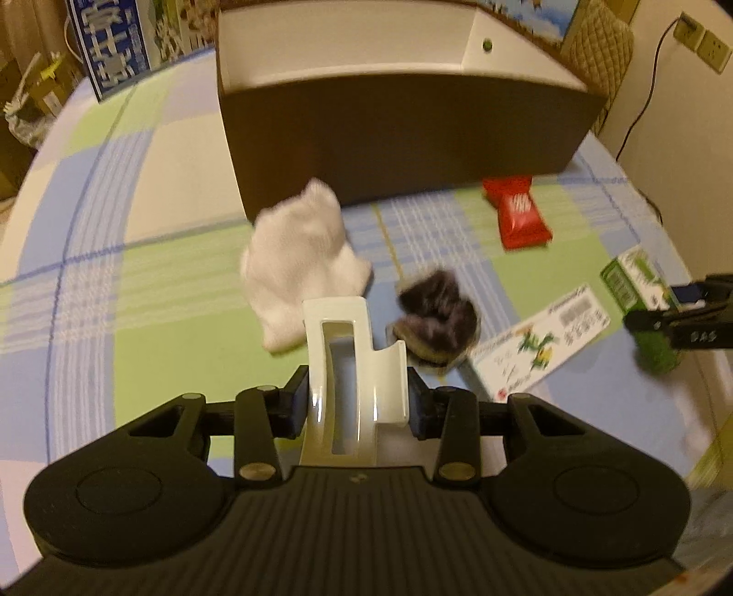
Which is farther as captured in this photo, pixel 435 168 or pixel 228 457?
pixel 435 168

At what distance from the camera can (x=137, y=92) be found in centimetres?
34.6

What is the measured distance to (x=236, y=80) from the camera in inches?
13.64

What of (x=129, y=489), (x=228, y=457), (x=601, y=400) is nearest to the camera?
(x=129, y=489)

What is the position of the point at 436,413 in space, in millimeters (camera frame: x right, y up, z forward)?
(25, -38, 101)

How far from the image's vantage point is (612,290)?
0.252 metres

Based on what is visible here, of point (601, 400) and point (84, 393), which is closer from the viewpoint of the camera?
point (84, 393)

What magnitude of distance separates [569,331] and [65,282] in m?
0.399

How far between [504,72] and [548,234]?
255mm

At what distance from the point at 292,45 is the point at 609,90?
0.858 m

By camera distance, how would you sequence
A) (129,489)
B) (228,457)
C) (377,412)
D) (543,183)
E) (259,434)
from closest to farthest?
(129,489), (259,434), (377,412), (228,457), (543,183)

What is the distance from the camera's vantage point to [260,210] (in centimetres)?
24.2

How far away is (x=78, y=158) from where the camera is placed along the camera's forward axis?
0.281 meters

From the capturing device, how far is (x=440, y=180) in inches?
10.94

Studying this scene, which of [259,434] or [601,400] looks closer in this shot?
[259,434]

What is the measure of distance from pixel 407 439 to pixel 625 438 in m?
0.183

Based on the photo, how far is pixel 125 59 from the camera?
0.315m

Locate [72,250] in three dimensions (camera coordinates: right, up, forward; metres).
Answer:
(-0.259, 0.037, 0.228)

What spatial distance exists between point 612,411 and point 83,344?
409 mm

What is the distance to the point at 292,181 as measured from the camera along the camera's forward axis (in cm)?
22.6

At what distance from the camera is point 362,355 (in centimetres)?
14.6

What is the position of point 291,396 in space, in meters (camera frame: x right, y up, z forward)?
(-0.023, -0.035, 0.109)

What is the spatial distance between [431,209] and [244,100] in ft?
0.581
